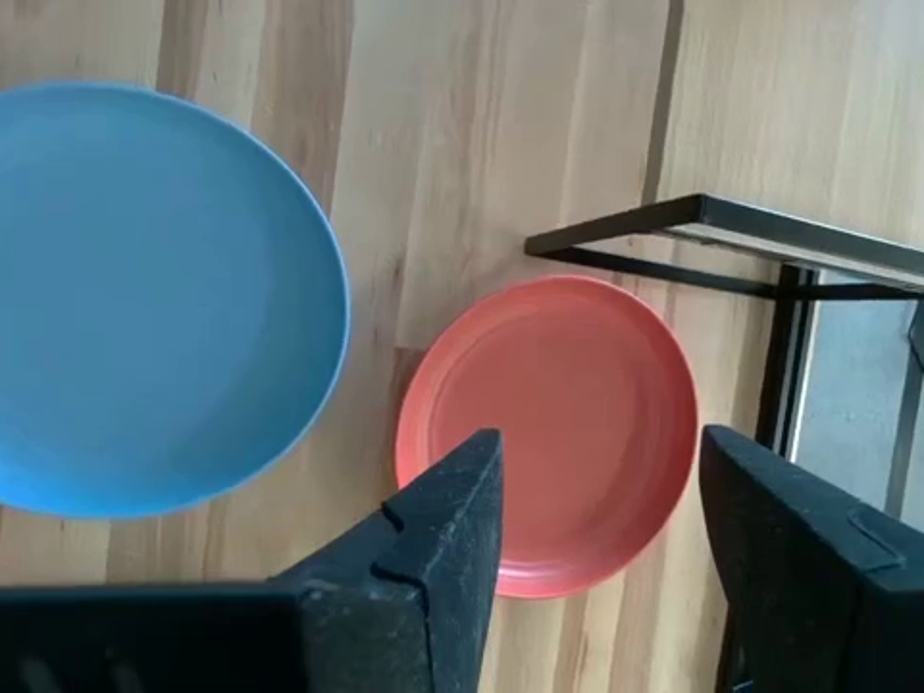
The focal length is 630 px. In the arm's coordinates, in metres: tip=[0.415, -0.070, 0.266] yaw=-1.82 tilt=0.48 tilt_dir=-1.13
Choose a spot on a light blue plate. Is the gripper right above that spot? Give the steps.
Light blue plate: pixel (116, 297)
Spot straight below the gripper: (389, 352)
Offset right in the picture ≈ -0.134 m
Offset up in the picture ≈ 0.030 m
Picture right, in the arm's axes = (cos(yaw), sin(yaw)) = (cos(-1.82), sin(-1.82)) = (-0.247, -0.969)
Picture up, in the arm's axes = (-sin(yaw), cos(yaw)) = (0.969, -0.247)
Move = offset right * picture right + offset up * picture up = -0.134 * (-0.247, -0.969) + 0.030 * (0.969, -0.247) = (0.062, 0.122) m
Target = tip + move = (0.415, -0.070) + (0.062, 0.122) = (0.477, 0.052) m
Distance to move = sqrt(0.062^2 + 0.122^2) = 0.137 m
Lined up (within 0.02 m)? 0.137 >= 0.02, so no
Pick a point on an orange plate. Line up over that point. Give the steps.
Orange plate: pixel (547, 434)
Spot straight below the gripper: (389, 352)
Offset right in the picture ≈ 0.098 m
Offset up in the picture ≈ -0.054 m
Picture right, in the arm's axes = (cos(yaw), sin(yaw)) = (cos(-1.82), sin(-1.82)) = (-0.247, -0.969)
Picture up, in the arm's axes = (-sin(yaw), cos(yaw)) = (0.969, -0.247)
Move = offset right * picture right + offset up * picture up = 0.098 * (-0.247, -0.969) + (-0.054) * (0.969, -0.247) = (-0.077, -0.082) m
Target = tip + move = (0.415, -0.070) + (-0.077, -0.082) = (0.338, -0.152) m
Distance to move = sqrt((-0.077)^2 + (-0.082)^2) = 0.112 m
Lined up to begin with (within 0.02 m)? 0.112 >= 0.02, so no
